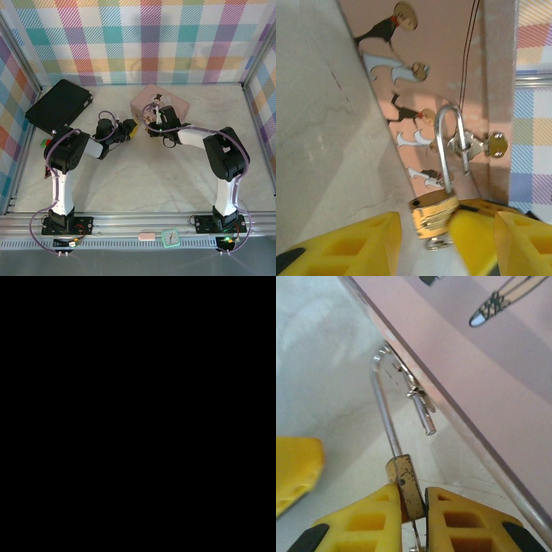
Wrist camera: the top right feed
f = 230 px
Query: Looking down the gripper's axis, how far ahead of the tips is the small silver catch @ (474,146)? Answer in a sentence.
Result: Along where the gripper points, the separation between its tips and the small silver catch @ (474,146) is 62 millimeters.
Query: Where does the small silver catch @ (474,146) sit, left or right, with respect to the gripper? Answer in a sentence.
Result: From the hand's current position, the small silver catch @ (474,146) is to the right.
